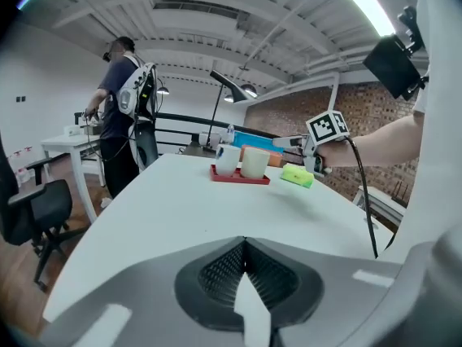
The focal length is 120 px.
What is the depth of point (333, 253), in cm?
17.7
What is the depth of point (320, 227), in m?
0.25
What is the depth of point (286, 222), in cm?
24.8
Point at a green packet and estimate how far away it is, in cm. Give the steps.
Location: (298, 175)
Opposite edges: (282, 169), (313, 180)
Size in the image = √((313 - 282)² + (180 - 169)²) = 33 px
Actual size ≈ 14.1 cm
Distance = focal length × actual size / size in the image = 120 × 14.1 / 33 = 51.3 cm
